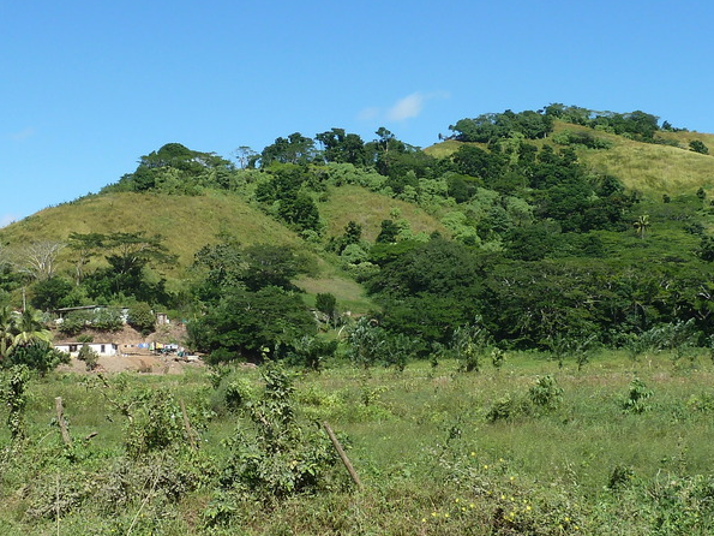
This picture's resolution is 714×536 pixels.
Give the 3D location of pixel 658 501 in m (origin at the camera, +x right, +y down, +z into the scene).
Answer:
(3.10, 2.43, 9.35)

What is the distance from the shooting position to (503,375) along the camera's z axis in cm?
3180

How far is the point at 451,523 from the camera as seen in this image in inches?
356

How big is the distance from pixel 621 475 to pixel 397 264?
5985cm

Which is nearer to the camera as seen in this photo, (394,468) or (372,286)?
(394,468)

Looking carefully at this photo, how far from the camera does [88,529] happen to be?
9.47 meters

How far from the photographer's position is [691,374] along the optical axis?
3021 cm

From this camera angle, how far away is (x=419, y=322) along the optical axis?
183 ft

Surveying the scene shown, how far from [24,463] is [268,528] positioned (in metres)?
5.01

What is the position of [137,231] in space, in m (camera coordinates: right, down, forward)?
(-19.20, -3.14, 75.51)

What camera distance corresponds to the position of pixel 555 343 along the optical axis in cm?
4769

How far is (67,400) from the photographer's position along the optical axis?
24.0m

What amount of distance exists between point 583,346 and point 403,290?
26266mm

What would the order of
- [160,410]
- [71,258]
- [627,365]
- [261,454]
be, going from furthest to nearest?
[71,258], [627,365], [160,410], [261,454]

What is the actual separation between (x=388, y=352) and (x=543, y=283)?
16.0 metres

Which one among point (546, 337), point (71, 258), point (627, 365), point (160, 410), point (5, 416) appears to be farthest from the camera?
point (71, 258)

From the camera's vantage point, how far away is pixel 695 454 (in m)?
12.5

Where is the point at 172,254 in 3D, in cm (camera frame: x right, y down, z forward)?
(-1542, -110, 7220)

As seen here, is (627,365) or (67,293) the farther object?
(67,293)

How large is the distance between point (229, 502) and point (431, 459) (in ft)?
10.4

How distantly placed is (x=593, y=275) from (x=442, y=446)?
1812 inches

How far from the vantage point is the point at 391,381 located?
30.3m

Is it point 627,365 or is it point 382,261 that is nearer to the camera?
point 627,365
